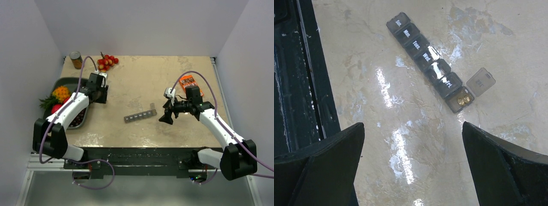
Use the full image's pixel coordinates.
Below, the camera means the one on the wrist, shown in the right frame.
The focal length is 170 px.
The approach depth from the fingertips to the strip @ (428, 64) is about 14.2 centimetres.
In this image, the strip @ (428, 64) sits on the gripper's right.
